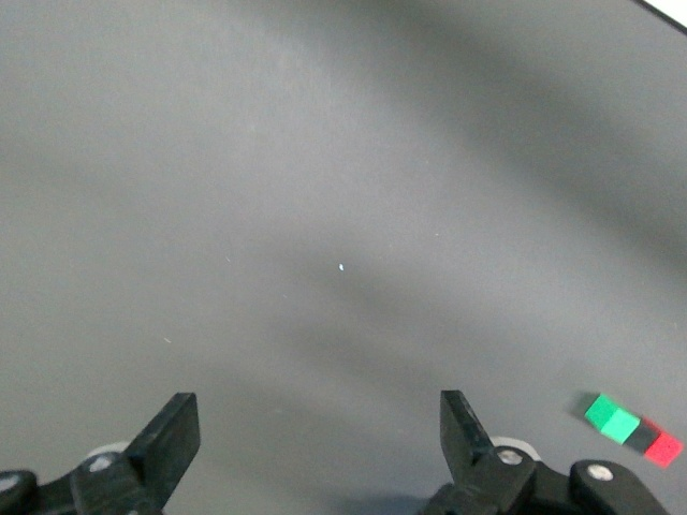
Of the two, the spot at <35, 483> and the spot at <233, 192>, the farther is the spot at <233, 192>.
The segment joining the spot at <35, 483> and the spot at <530, 269> has a length of 483 mm.
From the camera's viewpoint, the farther of the spot at <320, 467> and the spot at <135, 118> is the spot at <320, 467>.
